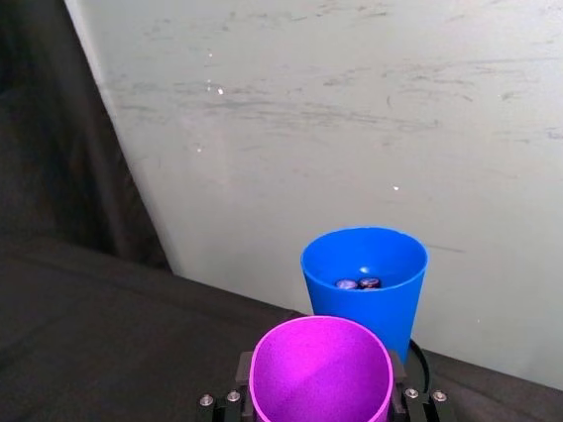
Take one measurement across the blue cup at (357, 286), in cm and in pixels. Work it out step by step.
Real size ≈ 5.6 cm
Opposite edges: (304, 274), (417, 300)
Size in pixels = √((417 - 304)² + (300 - 274)²) = 116 px
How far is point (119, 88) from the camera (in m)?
0.823
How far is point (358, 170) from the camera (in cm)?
61.6
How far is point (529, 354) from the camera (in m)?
0.610
